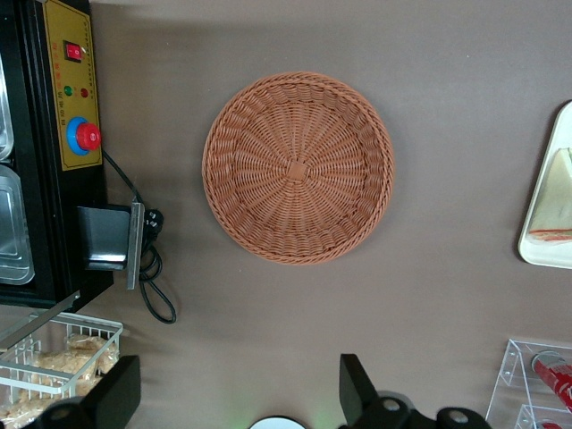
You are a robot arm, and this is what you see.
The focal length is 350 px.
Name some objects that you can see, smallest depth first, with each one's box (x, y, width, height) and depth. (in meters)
black toaster oven: [0, 0, 113, 310], 0.485 m
clear plastic container: [0, 165, 34, 120], 0.535 m
white wire basket: [0, 314, 123, 90], 0.561 m
brown wicker basket: [202, 72, 192, 193], 0.564 m
packaged bread: [31, 349, 65, 34], 0.642 m
clear plastic container: [486, 340, 86, 89], 0.651 m
packaged bread: [67, 333, 52, 41], 0.669 m

